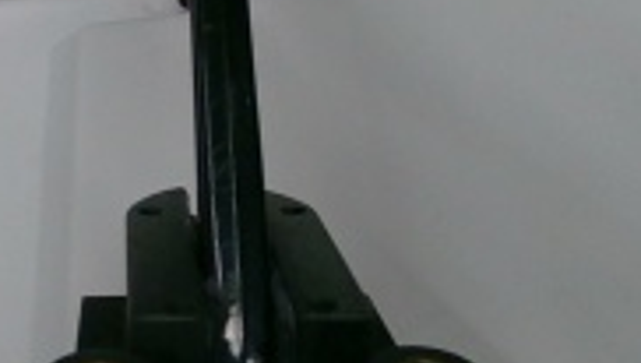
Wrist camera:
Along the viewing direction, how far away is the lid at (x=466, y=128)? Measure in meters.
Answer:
approx. 0.175 meters
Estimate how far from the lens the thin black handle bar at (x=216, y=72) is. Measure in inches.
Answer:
approx. 3.6 inches
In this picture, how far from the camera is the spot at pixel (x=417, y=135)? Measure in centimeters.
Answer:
approx. 17.4 centimeters
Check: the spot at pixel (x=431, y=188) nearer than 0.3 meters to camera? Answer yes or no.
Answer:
yes
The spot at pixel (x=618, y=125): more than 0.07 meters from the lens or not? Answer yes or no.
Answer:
yes
